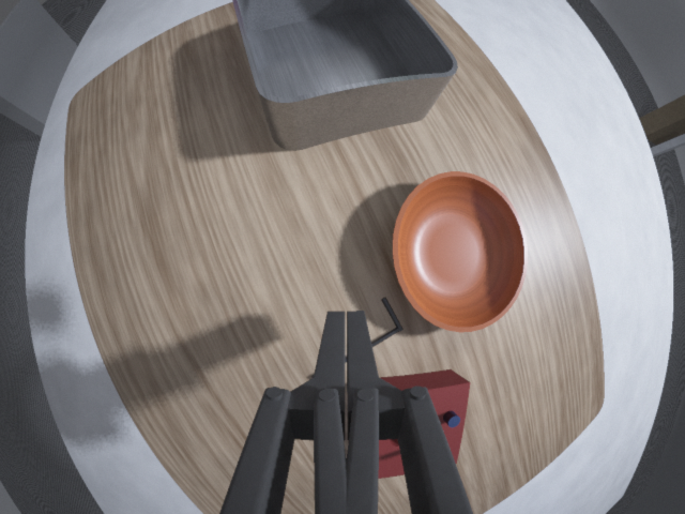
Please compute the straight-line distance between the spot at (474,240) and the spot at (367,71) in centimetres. 15 cm
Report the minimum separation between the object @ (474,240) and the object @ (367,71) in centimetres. 5 cm
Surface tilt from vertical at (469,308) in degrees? 48°
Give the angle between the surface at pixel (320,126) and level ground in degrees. 90°
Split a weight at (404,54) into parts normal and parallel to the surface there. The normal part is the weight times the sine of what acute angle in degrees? 1°
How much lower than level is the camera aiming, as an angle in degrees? 84°
